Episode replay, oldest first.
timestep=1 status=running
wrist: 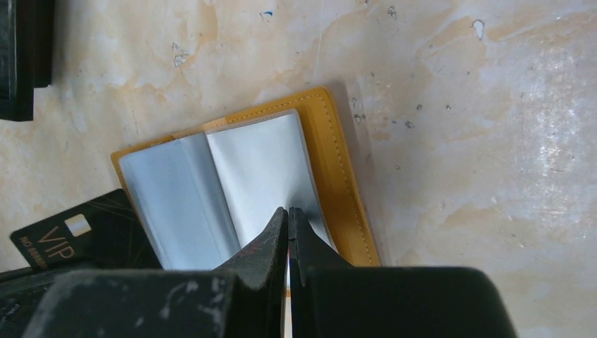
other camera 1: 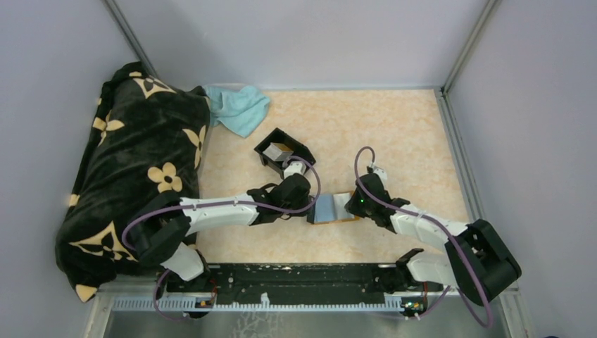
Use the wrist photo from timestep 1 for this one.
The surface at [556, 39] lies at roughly 0.095 m from the camera.
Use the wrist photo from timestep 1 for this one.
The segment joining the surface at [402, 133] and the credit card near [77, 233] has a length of 0.178 m.
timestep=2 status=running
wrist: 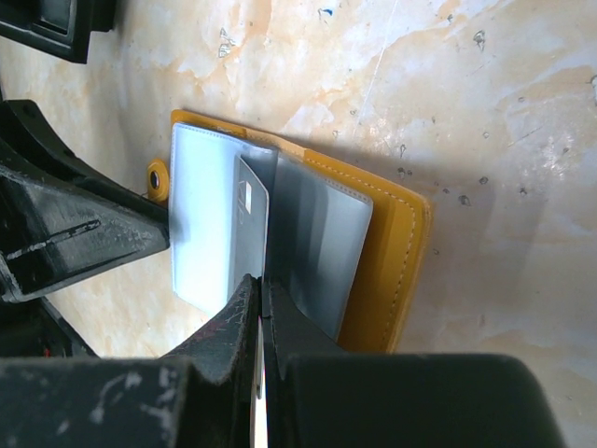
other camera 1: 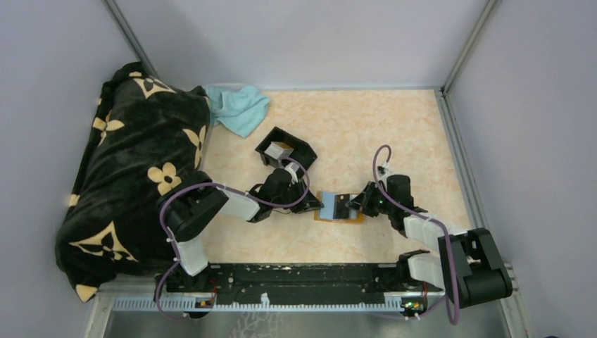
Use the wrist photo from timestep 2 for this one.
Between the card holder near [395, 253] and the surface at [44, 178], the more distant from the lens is the surface at [44, 178].
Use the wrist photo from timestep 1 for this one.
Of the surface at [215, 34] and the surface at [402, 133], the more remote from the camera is the surface at [215, 34].
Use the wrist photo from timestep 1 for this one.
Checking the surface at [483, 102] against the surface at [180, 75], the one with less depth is the surface at [483, 102].
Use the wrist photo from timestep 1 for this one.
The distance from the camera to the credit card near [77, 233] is 0.167 m.
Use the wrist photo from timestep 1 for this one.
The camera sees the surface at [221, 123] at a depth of 0.159 m.
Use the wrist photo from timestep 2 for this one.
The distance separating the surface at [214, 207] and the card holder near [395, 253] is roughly 0.091 m.
